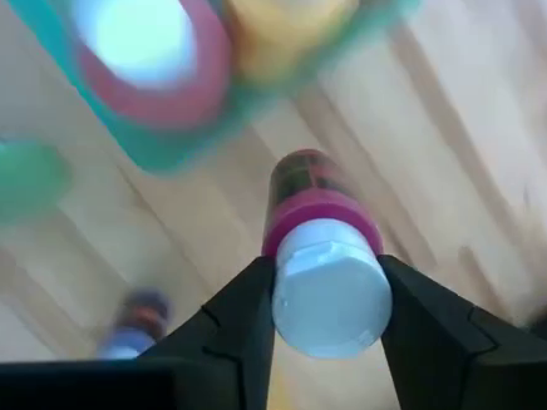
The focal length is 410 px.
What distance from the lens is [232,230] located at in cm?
29.0

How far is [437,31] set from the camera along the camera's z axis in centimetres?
28.5

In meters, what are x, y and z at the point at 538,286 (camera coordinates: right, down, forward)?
(0.223, 0.069, 0.329)

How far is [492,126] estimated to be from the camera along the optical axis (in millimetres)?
301

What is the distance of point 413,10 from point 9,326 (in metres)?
0.35

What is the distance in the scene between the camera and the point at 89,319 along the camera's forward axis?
28.7 cm

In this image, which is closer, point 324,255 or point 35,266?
point 324,255

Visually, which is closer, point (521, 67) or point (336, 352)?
point (336, 352)

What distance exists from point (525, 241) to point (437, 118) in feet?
0.42

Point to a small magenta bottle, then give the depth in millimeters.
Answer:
(316, 255), 88 millimeters

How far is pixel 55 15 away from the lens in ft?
0.83

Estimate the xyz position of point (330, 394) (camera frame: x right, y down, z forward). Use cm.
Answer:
(4.6, 15.1, 32.1)

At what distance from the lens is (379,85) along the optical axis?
0.29m

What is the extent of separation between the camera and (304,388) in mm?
317

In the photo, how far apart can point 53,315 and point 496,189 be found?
13.25 inches

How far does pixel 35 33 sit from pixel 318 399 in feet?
1.06

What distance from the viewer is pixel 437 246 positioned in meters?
0.31

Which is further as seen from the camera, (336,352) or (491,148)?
(491,148)
